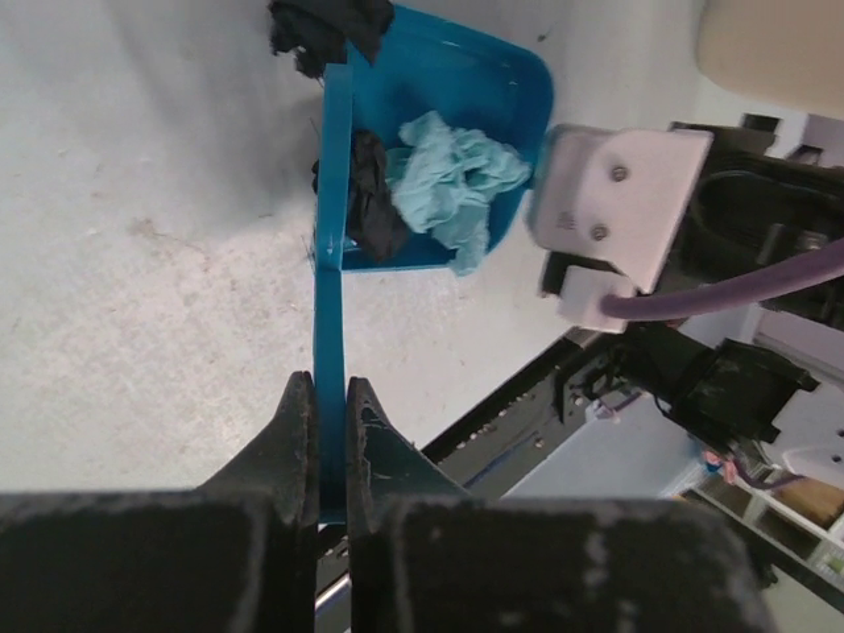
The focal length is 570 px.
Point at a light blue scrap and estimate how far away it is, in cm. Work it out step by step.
Pixel: (456, 168)
Opposite edges: (420, 232), (476, 131)
Size in pixels = √((476 − 420)² + (232 − 131)²) = 115 px
Real size ≈ 5.7 cm
Depth = focal length × real size ÷ size in pixels = 570 × 5.7 ÷ 115 = 28.3 cm
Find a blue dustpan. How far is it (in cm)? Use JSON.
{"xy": [449, 71], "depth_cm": 28.2}
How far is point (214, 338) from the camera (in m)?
0.28
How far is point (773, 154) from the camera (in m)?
0.55
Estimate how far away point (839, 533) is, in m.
3.25
